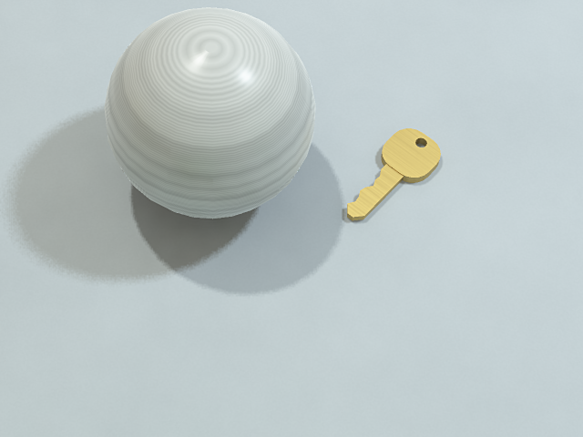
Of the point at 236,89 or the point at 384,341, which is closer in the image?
the point at 236,89

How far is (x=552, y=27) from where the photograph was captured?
0.490 m

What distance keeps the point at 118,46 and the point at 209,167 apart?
0.331 ft

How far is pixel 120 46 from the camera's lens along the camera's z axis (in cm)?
47.5

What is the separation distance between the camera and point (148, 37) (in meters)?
0.403

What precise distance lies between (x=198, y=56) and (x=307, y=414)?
0.114 m

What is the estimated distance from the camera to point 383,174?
449 millimetres

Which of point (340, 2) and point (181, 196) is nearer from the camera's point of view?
point (181, 196)

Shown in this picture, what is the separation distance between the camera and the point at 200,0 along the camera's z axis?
1.601 feet

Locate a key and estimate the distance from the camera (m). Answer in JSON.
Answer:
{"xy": [397, 168], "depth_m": 0.450}

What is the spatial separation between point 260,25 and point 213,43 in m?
0.022

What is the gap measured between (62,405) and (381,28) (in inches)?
7.18

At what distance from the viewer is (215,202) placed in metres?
0.404

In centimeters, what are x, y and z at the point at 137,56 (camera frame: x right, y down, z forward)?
(-4.7, -4.9, 40.0)

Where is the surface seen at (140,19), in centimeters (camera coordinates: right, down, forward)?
(-5.5, -7.2, 48.2)

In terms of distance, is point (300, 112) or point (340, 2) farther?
point (340, 2)

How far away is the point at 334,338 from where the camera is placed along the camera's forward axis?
0.420 meters

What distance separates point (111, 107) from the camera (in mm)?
405
